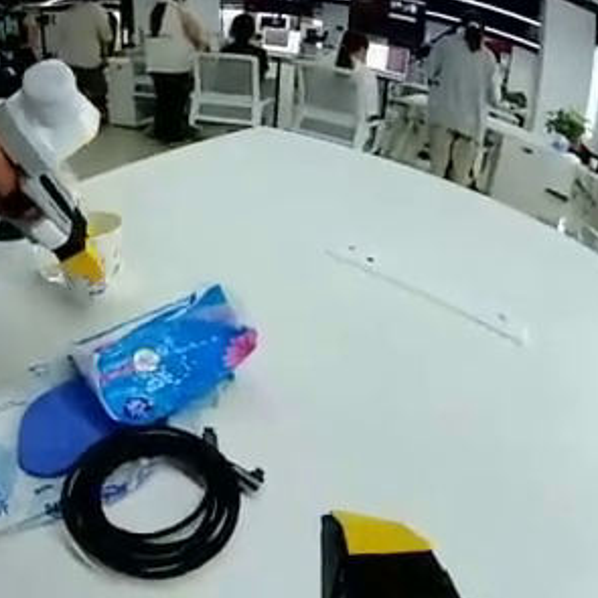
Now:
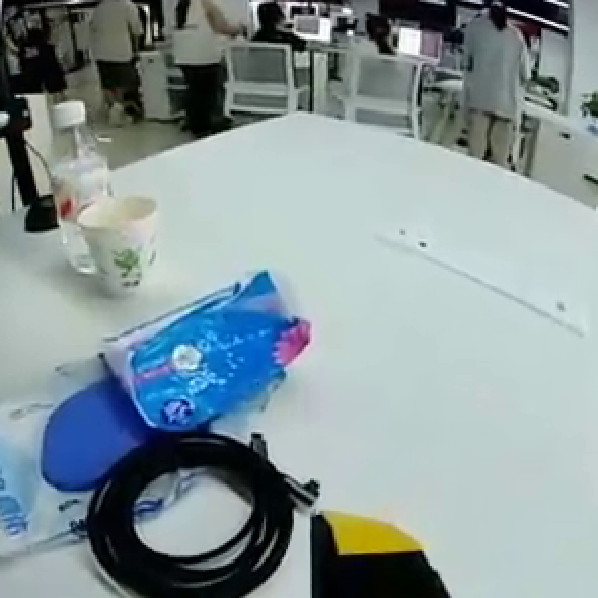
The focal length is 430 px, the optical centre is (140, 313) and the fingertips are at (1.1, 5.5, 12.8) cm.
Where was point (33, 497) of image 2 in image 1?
[11, 483]
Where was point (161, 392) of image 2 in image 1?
[123, 390]
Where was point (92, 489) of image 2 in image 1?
[63, 476]
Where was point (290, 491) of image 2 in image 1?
[238, 477]
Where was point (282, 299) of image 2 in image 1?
[232, 309]
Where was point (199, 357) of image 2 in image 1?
[157, 360]
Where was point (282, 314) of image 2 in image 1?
[232, 322]
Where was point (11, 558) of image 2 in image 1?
out of view
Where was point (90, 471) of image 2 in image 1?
[61, 460]
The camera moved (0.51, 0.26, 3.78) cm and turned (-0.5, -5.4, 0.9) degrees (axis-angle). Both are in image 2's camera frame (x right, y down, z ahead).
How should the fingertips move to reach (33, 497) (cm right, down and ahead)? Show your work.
Match in image 1: (11, 483)
Lens distortion: too large to triangulate
Depth by eye ≈ 24.2 cm
Right of the camera ≈ -6.6 cm
Down from the camera ≈ 11.4 cm
From the fingertips = (right, down, depth) - fingertips = (-6.6, 11.4, 24.2) - (1.1, 5.5, 12.8) = (-7.7, 5.9, 11.4) cm
Would closing now pinch that exact spot? no
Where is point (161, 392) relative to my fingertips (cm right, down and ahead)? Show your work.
Match in image 1: (123, 390)
Lens distortion: small
Corrected for the turn = (123, 390) rotated by (0.5, 5.4, -0.9) degrees = (165, 386)
Disparity in y = 386 - 392 = -6 px, too small to triangulate
Depth by eye ≈ 27.6 cm
Right of the camera = (x - centre x) * depth / focal length = (161 - 140) * 27.6 / 430 = 1.3 cm
Down from the camera = (y - centre y) * depth / focal length = (392 - 313) * 27.6 / 430 = 5.1 cm
From the fingertips = (right, down, depth) - fingertips = (1.3, 5.1, 27.6) - (1.1, 5.5, 12.8) = (0.2, -0.4, 14.8) cm
Would closing now pinch that exact spot? no
